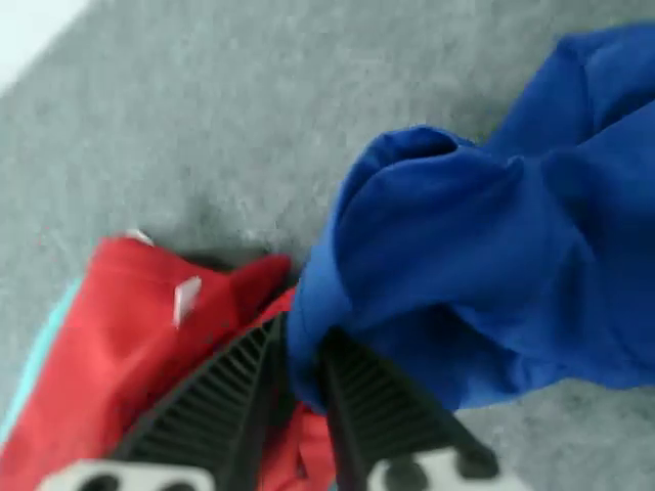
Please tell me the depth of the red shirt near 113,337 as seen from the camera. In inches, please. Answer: 8.5
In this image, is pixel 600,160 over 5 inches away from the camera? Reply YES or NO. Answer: YES
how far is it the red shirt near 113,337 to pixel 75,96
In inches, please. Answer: 9.7
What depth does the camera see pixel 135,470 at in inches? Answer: 2.9
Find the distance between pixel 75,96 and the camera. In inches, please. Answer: 14.6
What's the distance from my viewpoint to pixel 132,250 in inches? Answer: 9.2
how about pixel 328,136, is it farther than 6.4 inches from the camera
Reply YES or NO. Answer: YES
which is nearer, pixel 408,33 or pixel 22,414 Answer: pixel 22,414
